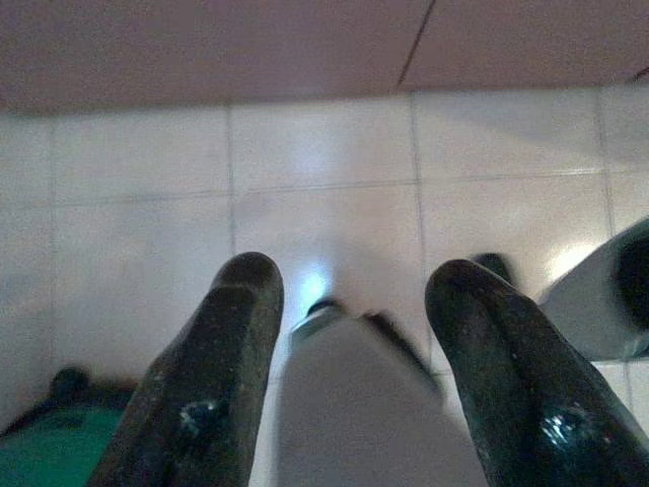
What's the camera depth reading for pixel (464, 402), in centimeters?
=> 8.6 centimetres.
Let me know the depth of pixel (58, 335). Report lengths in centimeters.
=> 61.6 centimetres.
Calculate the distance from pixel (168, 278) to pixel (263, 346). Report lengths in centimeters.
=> 58.8 centimetres.
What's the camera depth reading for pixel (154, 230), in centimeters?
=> 62.4 centimetres.
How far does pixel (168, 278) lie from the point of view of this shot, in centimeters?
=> 61.8 centimetres.
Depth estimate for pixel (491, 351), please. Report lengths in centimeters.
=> 7.1 centimetres.
